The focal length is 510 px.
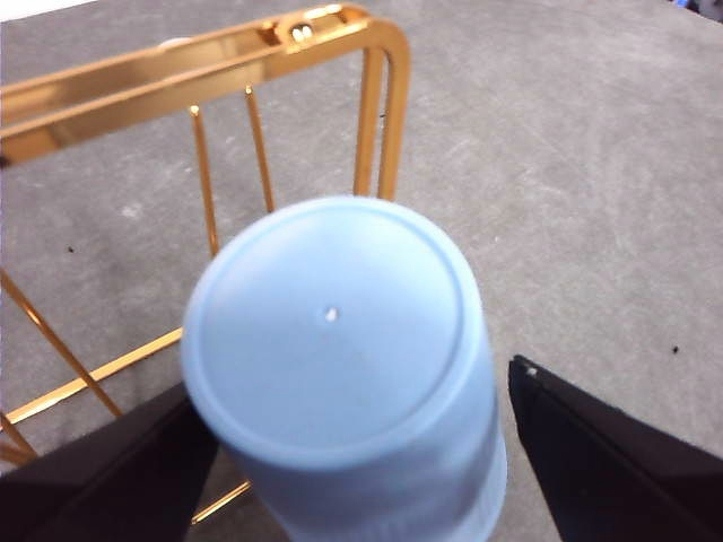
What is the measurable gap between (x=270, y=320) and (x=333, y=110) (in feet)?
1.059

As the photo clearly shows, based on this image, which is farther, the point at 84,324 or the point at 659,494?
the point at 84,324

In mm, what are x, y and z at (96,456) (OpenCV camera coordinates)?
(-44, 30, 84)

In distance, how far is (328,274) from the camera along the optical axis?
9.7 cm

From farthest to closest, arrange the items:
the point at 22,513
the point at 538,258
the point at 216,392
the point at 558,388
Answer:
the point at 538,258 > the point at 558,388 > the point at 216,392 > the point at 22,513

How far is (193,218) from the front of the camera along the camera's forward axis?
0.310m

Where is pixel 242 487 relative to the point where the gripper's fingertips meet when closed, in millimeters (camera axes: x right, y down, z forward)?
(-53, 63, 82)

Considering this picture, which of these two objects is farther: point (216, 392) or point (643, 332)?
point (643, 332)

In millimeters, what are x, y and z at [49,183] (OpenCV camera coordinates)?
(-200, -55, 322)

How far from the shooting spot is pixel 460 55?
446 millimetres

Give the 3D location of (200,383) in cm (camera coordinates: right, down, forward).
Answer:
(-2.8, 1.8, 8.5)

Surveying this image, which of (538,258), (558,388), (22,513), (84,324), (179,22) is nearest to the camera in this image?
(22,513)

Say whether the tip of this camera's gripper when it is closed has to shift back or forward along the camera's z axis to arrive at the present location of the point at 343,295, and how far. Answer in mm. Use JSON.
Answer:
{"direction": "back", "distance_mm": 38}

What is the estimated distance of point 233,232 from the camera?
1.004 ft

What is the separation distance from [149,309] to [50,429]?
0.227 feet

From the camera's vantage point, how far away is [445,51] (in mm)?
450

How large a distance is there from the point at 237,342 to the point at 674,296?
0.924 feet

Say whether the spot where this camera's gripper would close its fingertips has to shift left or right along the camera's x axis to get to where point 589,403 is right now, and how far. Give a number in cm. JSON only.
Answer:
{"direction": "right", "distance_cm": 4.4}

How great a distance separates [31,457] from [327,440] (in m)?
0.149

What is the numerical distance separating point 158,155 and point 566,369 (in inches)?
11.21

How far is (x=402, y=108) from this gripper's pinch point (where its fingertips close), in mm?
71

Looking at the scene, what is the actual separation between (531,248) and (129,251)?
0.234 meters

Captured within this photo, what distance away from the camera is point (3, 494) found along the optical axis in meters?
0.064

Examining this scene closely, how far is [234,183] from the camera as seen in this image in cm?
33.2

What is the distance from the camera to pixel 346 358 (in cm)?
8.7

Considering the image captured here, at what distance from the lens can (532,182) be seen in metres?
0.347

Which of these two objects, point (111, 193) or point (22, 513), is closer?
point (22, 513)
